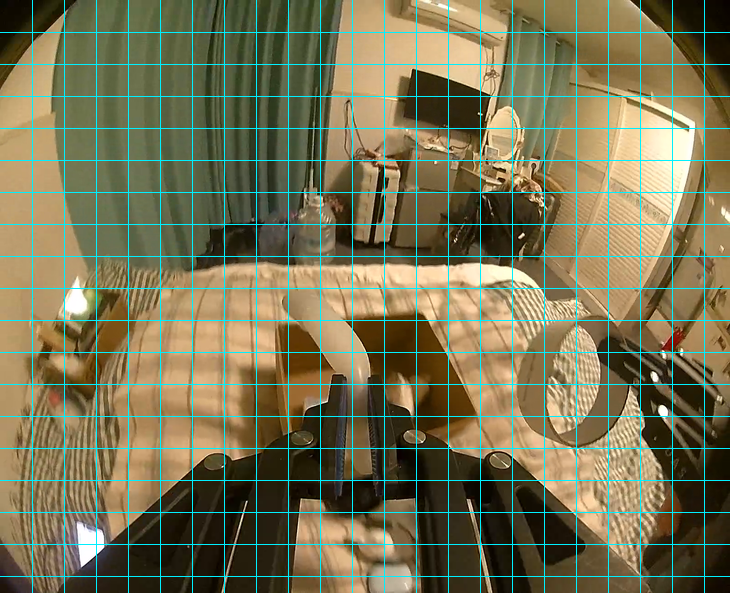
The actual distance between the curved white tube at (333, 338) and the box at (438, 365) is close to 30 cm.
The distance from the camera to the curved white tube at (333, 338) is 12 cm.
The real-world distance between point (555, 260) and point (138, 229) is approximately 324 cm.
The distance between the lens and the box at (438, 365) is 38 cm.
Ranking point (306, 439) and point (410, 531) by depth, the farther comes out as point (410, 531).
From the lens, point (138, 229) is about 91 cm away.
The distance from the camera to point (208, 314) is 42 cm.
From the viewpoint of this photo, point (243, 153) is 183 cm away.
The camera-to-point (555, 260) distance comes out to 225 cm.
